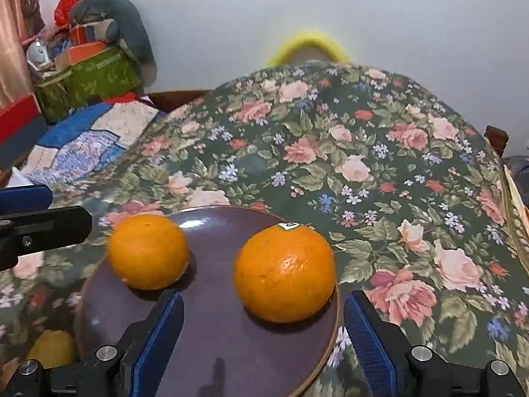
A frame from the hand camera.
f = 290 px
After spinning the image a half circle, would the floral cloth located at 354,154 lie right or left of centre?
left
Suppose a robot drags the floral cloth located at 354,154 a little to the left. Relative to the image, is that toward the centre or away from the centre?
toward the centre
